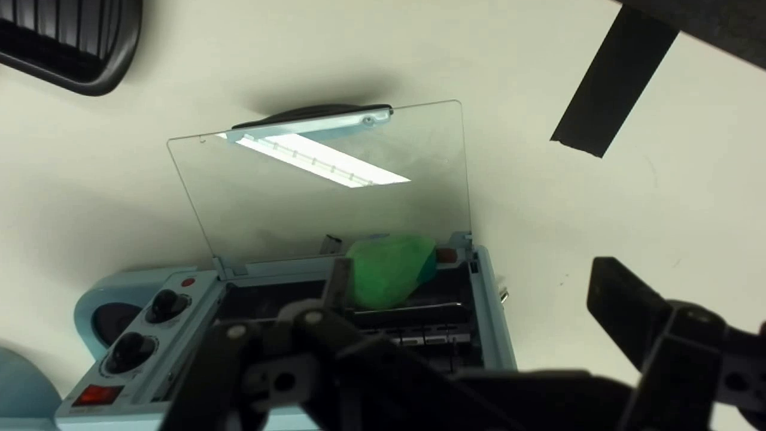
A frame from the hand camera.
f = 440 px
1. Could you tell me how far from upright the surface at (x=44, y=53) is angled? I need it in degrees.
About 29 degrees
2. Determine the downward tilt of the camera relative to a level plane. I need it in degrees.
About 61 degrees
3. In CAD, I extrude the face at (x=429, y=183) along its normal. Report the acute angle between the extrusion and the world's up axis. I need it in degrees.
About 0 degrees
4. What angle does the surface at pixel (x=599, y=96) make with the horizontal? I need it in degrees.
About 1 degree
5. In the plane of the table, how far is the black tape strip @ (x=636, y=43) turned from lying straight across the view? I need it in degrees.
About 72 degrees
